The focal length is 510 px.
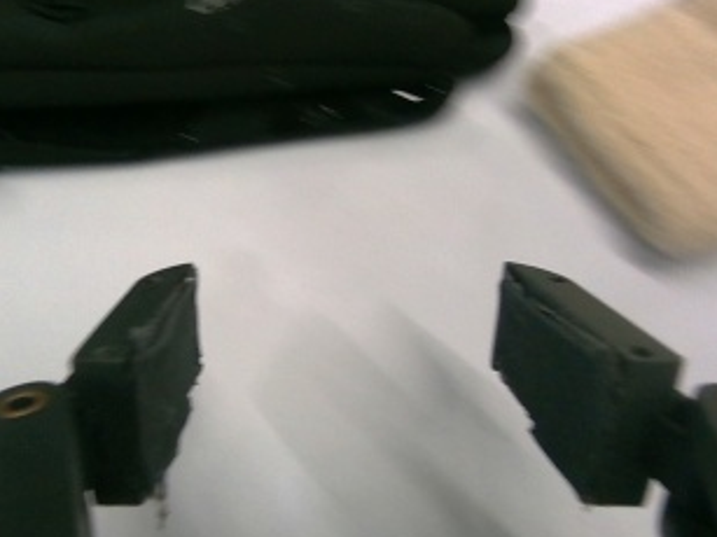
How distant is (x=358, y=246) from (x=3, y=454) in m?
0.105

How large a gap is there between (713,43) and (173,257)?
16.7cm

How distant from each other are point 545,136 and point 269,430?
12.3cm

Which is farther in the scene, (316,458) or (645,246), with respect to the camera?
(645,246)

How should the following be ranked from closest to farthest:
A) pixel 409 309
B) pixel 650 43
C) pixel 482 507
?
1. pixel 482 507
2. pixel 409 309
3. pixel 650 43

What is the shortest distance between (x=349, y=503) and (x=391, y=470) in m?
0.012

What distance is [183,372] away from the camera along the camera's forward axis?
0.080 meters

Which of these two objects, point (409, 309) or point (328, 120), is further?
point (328, 120)

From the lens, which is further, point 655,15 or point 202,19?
point 655,15

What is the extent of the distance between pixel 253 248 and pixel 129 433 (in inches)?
3.33

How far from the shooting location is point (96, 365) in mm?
60

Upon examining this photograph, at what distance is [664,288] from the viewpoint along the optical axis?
0.469 ft

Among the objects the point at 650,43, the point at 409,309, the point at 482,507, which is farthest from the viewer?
the point at 650,43

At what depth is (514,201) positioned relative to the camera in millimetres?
155

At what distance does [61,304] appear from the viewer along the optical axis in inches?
5.20

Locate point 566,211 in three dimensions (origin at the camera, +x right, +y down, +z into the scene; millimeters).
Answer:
(60, -17, 154)

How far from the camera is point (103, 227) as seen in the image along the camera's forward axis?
145 mm

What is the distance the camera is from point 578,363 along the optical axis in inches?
2.92

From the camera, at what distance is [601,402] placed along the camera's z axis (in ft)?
0.229

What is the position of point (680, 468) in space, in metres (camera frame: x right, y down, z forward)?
(0.039, 0.025, 0.066)

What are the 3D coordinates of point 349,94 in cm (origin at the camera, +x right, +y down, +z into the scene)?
(-0.3, -5.5, 16.1)

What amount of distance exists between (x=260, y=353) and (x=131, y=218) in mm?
59

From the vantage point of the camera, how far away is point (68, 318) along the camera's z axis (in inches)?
5.12
